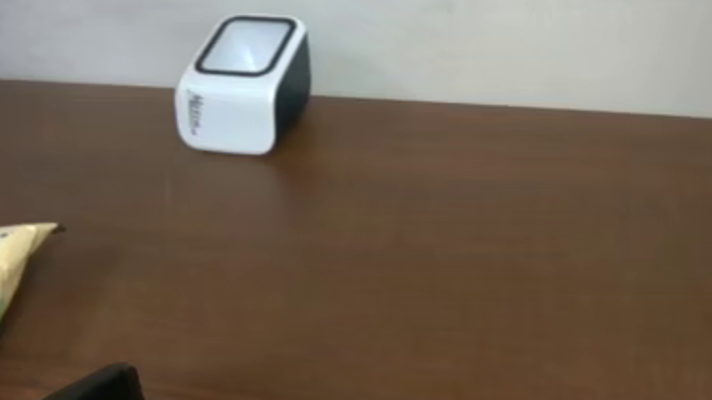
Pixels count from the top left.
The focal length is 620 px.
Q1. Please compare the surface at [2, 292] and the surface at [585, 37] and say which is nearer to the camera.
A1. The surface at [2, 292].

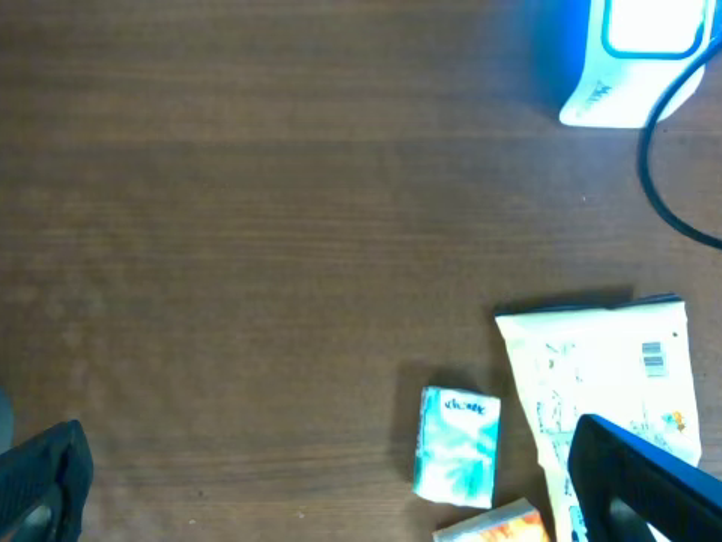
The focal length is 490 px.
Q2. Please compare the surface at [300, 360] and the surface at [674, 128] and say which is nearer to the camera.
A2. The surface at [300, 360].

